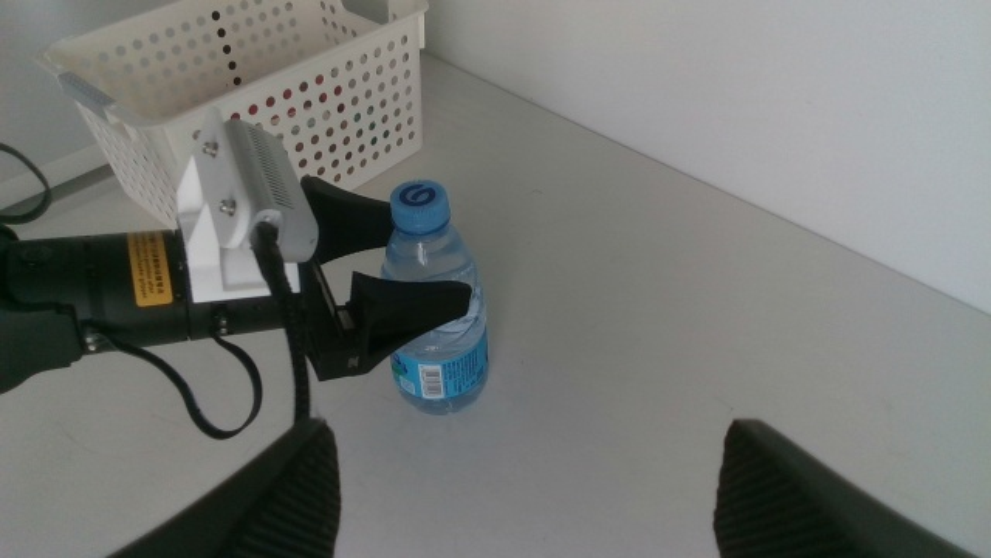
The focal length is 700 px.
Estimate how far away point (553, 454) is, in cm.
44.7
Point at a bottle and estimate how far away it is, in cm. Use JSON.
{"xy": [442, 361], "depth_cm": 42.9}
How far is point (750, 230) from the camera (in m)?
0.602
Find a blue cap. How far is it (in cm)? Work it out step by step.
Pixel: (418, 200)
Endpoints: (390, 206), (448, 206)
Size in pixels = 448 - 390 = 58 px
Actual size ≈ 3.1 cm
Depth = focal length × actual size / size in pixels = 700 × 3.1 / 58 = 37.4 cm
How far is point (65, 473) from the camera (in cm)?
44.6
